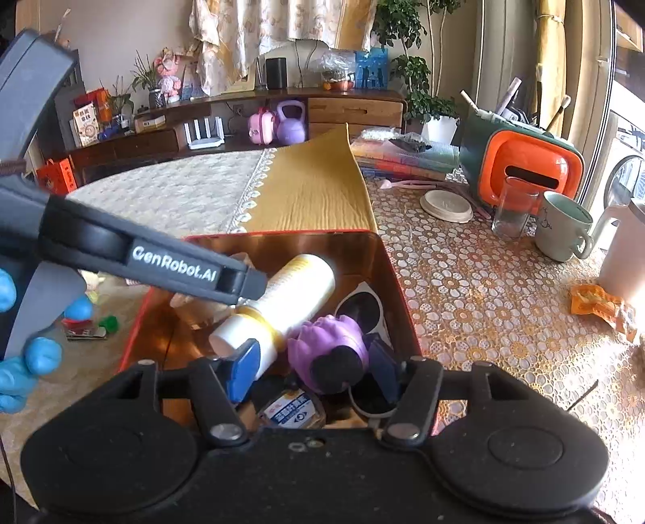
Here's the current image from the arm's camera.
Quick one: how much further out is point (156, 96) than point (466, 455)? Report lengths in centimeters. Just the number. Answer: 147
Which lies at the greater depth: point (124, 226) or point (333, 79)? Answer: point (333, 79)
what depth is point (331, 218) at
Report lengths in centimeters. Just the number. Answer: 38
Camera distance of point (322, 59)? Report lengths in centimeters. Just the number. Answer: 134
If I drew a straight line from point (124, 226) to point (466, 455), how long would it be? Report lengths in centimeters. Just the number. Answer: 11
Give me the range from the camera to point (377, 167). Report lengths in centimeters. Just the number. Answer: 48
